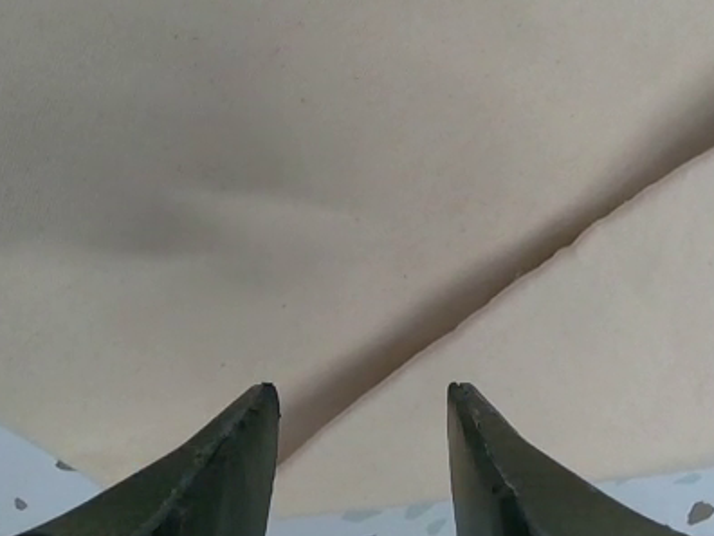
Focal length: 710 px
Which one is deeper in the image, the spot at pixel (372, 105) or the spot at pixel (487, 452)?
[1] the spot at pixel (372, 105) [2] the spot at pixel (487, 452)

1

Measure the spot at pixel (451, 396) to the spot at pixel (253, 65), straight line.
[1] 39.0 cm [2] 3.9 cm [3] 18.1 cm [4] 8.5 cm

4

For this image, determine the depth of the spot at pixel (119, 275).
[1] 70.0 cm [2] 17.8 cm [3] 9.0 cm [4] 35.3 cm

2

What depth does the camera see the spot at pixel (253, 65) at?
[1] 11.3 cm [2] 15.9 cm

2

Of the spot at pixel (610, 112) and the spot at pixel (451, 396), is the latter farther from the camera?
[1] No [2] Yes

1

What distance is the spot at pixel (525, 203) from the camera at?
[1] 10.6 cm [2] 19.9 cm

2

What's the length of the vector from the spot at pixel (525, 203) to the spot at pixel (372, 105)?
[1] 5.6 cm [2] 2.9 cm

1

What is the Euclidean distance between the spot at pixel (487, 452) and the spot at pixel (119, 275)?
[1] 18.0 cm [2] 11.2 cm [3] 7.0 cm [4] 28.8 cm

2

